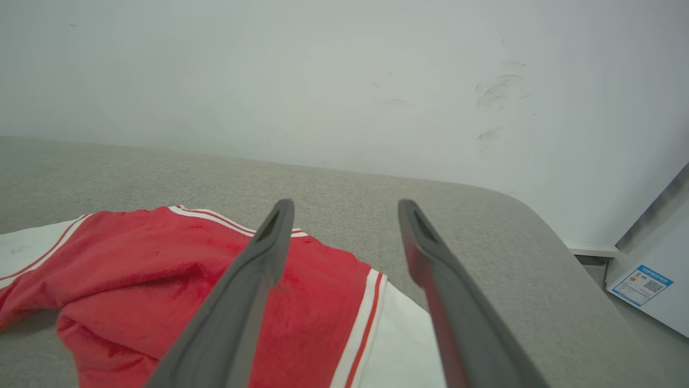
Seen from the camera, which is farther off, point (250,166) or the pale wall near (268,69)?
the pale wall near (268,69)

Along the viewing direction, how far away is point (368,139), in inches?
22.6 inches

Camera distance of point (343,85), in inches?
20.3 inches

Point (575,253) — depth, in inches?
29.4 inches

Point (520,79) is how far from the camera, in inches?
19.3 inches

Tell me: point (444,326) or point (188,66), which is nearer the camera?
point (444,326)

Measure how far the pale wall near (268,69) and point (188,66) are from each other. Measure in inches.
6.3 inches

